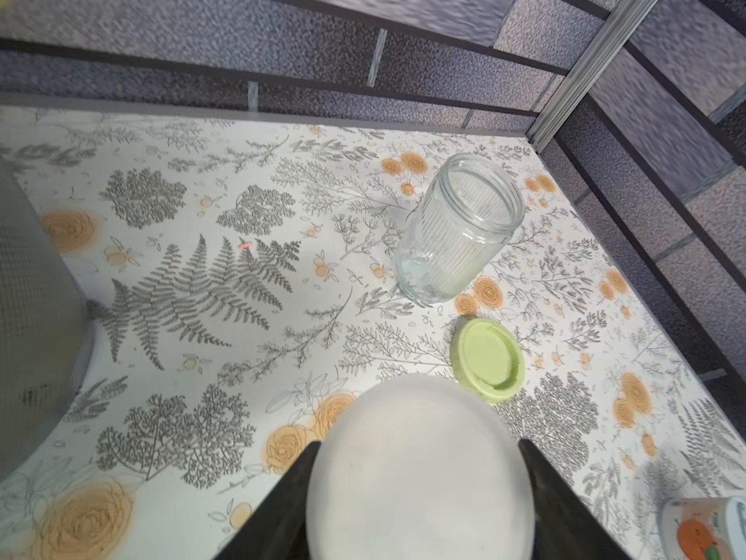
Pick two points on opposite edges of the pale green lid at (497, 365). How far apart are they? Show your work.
Physical size ≈ 8.2 cm
Edges: (454, 335), (522, 383)
Apparent size = √((522 − 454)² + (383 − 335)²) = 83 px
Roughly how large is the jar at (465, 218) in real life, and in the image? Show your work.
Physical size ≈ 14.3 cm
Edges: (413, 301), (499, 166)
Apparent size = √((499 − 413)² + (301 − 166)²) = 160 px
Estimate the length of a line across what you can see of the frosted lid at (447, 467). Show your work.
Physical size ≈ 5.4 cm
Edges: (313, 467), (525, 467)
Apparent size = 525 − 313 = 212 px
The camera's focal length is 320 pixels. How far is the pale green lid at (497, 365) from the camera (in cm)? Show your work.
Depth = focal length × physical size ÷ apparent size = 320 × 8.2 ÷ 83 = 31.6 cm
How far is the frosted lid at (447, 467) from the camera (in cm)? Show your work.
Depth = focal length × physical size ÷ apparent size = 320 × 5.4 ÷ 212 = 8.2 cm
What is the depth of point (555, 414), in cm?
34.0
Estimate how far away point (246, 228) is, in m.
0.307
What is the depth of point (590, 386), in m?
0.380
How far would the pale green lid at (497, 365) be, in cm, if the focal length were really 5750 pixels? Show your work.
Depth = focal length × physical size ÷ apparent size = 5750 × 8.2 ÷ 83 = 568.1 cm
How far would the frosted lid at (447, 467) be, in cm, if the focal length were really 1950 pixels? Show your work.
Depth = focal length × physical size ÷ apparent size = 1950 × 5.4 ÷ 212 = 49.7 cm
